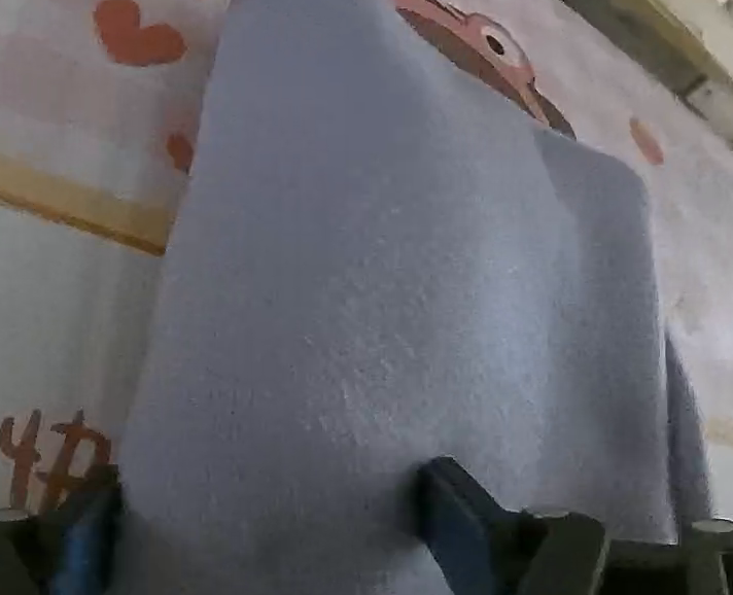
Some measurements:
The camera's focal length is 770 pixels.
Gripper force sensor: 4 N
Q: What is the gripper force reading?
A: The gripper force sensor reads 4 N.
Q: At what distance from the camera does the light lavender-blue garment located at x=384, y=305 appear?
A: The depth of the light lavender-blue garment located at x=384, y=305 is 15.9 cm.
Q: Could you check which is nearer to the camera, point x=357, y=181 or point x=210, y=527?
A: Point x=357, y=181 and point x=210, y=527 differ in depth, and the closer of them is point x=210, y=527.
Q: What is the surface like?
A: It is a pale surface with a cartoon print that includes reddish hearts and some lettering.
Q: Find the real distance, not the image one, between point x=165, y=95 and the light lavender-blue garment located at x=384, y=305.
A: As the crow flies, point x=165, y=95 to the light lavender-blue garment located at x=384, y=305 is 12.2 cm.
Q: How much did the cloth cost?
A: I can't tell the cloth's price from a photo.
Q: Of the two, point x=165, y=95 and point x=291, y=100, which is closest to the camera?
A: Looking at point x=165, y=95 and point x=291, y=100, the camera sits closer to point x=291, y=100.
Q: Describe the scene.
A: A greyish-blue piece of fabric fills much of the view, lying over a pale, cartoon-printed surface. Dark gripper parts show along the bottom edge, and the image is somewhat blurry.
